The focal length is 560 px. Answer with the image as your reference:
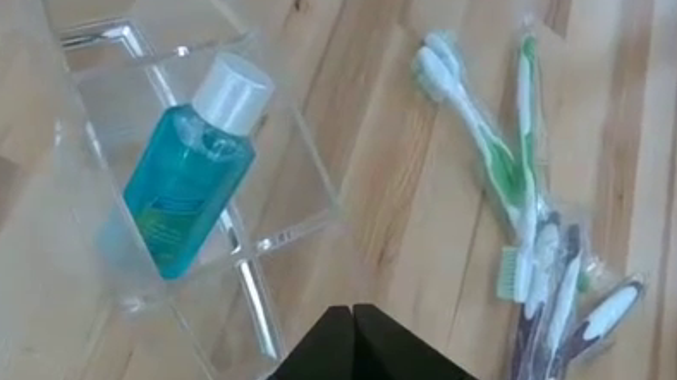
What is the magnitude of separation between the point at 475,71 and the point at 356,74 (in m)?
0.091

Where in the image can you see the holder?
(208, 246)

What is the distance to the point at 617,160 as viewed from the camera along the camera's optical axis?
415 mm

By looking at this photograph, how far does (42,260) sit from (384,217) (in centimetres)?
16.6

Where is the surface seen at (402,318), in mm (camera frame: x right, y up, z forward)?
(33, -67, 287)

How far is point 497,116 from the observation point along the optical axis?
0.362m

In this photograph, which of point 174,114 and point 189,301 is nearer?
point 174,114

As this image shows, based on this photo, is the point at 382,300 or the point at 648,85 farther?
the point at 648,85

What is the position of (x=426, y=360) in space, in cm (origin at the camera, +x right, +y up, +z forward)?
(1.3, -2.4, 7.9)

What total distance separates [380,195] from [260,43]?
100mm

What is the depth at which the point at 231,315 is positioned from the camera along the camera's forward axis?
24.2 cm

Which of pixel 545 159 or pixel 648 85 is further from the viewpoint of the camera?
pixel 648 85

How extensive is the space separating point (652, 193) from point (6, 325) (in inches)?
16.81

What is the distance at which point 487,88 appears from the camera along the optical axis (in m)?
0.365

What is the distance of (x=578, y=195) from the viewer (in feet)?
1.256

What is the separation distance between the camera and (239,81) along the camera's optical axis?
18.1 centimetres

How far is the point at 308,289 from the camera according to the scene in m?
0.265

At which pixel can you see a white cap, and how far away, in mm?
(232, 93), 181 mm

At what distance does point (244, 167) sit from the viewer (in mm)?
198
